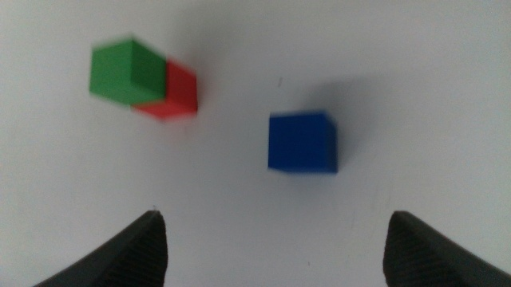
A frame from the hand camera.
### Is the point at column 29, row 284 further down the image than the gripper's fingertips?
yes

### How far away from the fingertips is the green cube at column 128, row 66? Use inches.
9.7

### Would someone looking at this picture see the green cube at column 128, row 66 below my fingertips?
no

